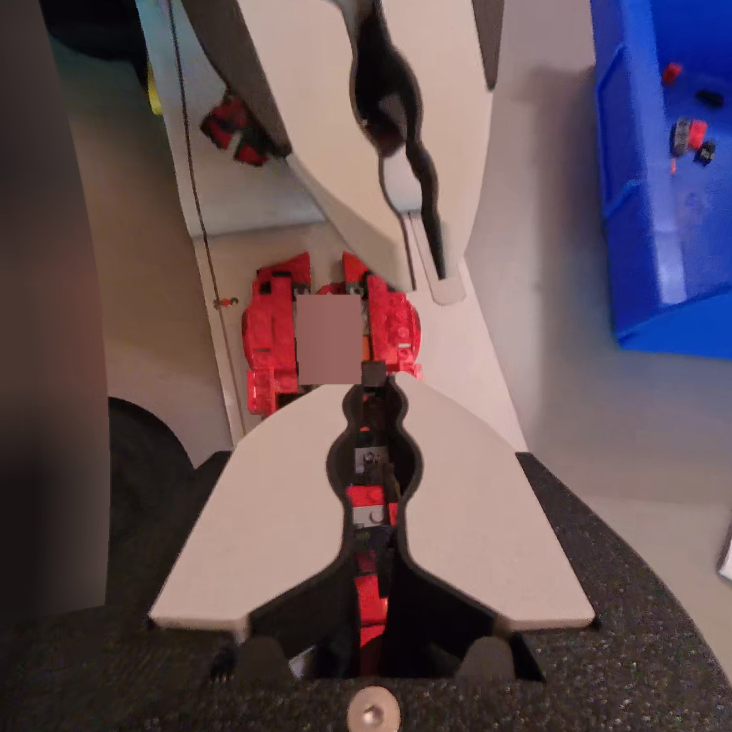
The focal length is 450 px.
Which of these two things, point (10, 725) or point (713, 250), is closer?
point (10, 725)

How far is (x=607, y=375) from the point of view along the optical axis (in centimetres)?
21.8

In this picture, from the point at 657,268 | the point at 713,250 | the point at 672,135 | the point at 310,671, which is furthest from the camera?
the point at 672,135

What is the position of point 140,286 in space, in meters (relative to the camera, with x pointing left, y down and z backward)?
(0.101, -0.034, -0.210)

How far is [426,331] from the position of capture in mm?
216

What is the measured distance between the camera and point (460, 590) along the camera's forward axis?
6.3 centimetres

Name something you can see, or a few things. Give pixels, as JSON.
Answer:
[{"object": "small black brick", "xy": [372, 373]}]

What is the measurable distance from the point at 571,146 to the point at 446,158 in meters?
0.161

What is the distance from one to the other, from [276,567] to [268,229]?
18.5 cm

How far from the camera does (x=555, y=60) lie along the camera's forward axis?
284 mm

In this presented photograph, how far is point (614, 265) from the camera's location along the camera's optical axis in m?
0.205

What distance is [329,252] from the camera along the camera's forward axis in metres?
0.223

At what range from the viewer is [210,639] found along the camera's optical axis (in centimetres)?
5.9

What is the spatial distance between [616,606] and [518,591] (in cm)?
1.4

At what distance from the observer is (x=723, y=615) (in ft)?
0.601

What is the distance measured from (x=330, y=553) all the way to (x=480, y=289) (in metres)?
0.182

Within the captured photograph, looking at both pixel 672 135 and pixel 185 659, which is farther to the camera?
pixel 672 135

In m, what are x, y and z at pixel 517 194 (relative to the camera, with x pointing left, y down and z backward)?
(-0.082, -0.090, -0.249)
